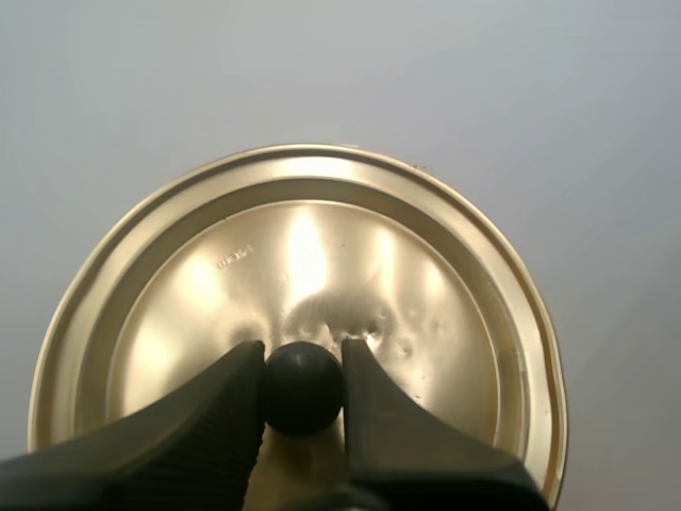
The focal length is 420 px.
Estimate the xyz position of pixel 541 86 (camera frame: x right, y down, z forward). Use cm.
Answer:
(17.7, -15.4, 37.6)

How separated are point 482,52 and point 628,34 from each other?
5.48 inches

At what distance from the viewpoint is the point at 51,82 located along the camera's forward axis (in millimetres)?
344

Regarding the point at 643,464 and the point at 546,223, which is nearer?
the point at 546,223

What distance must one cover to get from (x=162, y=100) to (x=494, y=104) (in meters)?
0.294

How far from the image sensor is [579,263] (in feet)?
1.307

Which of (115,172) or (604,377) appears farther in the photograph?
(604,377)

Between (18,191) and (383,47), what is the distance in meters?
0.329

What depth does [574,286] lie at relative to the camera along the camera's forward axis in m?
0.402

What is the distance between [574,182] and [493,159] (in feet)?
0.269

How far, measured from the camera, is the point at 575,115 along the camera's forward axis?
15.02 inches

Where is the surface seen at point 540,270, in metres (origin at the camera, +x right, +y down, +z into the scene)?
(0.181, 0.016, 0.390)

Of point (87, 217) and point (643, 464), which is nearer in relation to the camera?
point (87, 217)

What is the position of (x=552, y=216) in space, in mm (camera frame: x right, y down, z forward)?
(191, -35, 384)

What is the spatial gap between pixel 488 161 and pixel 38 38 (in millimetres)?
393

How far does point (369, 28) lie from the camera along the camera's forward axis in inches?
14.44

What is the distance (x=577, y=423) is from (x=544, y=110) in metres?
0.324

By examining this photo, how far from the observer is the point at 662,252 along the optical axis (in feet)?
1.364

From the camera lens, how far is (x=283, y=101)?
36.6 cm

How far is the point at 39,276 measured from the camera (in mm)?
329

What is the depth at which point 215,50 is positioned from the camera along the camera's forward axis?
361 millimetres
